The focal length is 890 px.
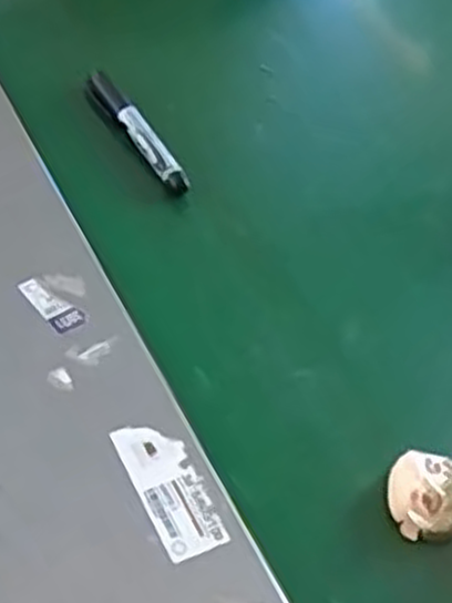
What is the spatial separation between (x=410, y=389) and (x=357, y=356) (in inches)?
1.50

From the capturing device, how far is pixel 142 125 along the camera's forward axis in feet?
2.083

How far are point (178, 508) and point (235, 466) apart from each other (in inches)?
2.32

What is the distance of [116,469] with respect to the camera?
1.455 feet

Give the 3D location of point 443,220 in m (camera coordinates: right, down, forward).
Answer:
(0.158, -0.058, 0.647)

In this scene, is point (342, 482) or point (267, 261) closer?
point (342, 482)

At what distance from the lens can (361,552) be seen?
46.0cm

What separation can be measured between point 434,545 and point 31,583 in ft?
0.692

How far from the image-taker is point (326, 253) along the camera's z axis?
60.7cm

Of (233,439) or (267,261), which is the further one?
(267,261)

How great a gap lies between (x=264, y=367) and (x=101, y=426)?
11.4 centimetres

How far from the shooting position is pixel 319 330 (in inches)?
21.85

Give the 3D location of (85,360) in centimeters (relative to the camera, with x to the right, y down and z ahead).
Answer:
(-7.7, 3.3, 48.7)

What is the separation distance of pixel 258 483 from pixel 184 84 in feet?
3.600

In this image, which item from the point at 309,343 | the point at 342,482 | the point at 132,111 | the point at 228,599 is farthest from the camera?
the point at 132,111

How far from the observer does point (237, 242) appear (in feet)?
1.967

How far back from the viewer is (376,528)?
0.467m

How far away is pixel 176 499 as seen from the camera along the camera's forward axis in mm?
436

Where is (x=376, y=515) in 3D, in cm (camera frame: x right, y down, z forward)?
(8.1, 11.5, 47.0)

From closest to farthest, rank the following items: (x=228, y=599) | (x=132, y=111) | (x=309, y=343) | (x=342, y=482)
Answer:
(x=228, y=599), (x=342, y=482), (x=309, y=343), (x=132, y=111)

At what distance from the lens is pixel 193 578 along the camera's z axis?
1.343ft

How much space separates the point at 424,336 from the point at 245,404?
5.31 inches
